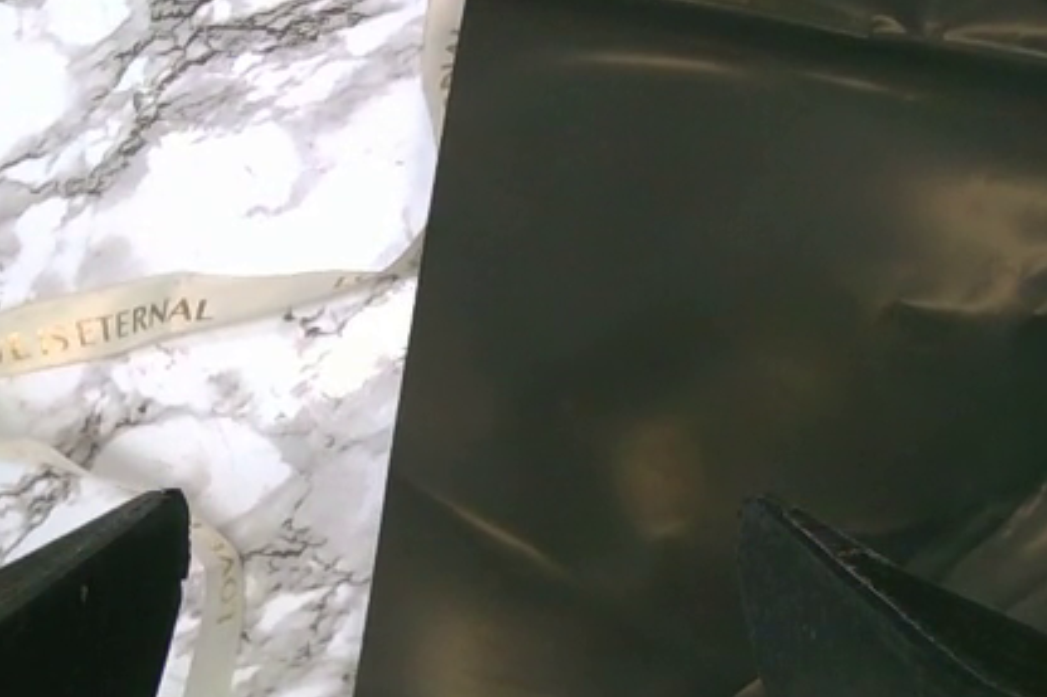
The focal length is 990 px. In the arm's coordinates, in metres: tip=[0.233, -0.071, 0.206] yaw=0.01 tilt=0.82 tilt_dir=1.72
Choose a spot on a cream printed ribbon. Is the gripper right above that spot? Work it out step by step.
Cream printed ribbon: at (99, 325)
Spot straight below the gripper: (560, 408)
Error right in the image ≈ -0.170 m
Error up in the image ≈ 0.029 m
Image right, in the arm's axes = (cos(yaw), sin(yaw)) = (cos(0.01), sin(0.01)) = (1.000, 0.010)
Image up, in the arm's axes = (-sin(yaw), cos(yaw)) = (-0.010, 1.000)
Move = error right × image right + error up × image up = -0.170 × (1.000, 0.010) + 0.029 × (-0.010, 1.000) = (-0.170, 0.027) m
Goal = tip + move = (0.233, -0.071) + (-0.170, 0.027) = (0.063, -0.044) m
Distance to move = √((-0.170)² + 0.027²) = 0.172 m
Lined up (within 0.02 m)? 0.172 ≥ 0.02, so no
